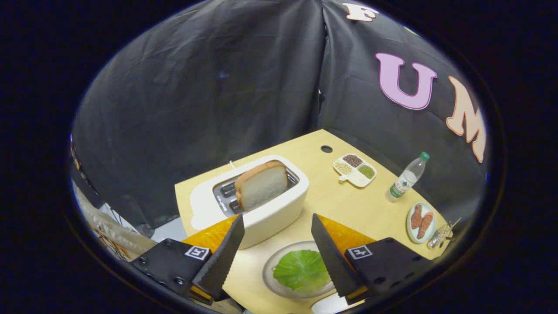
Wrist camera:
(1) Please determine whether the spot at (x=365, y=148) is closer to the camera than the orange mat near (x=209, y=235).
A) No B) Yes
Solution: A)
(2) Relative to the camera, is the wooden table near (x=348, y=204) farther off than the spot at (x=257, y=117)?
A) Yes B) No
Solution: B)
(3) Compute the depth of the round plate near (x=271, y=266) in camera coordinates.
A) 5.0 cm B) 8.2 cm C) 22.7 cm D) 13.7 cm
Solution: C)
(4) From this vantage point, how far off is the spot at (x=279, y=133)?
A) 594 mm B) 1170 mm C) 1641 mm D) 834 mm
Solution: D)
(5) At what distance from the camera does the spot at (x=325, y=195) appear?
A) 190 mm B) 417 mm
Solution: B)
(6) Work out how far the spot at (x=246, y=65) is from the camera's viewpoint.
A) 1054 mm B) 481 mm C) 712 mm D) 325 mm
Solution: B)
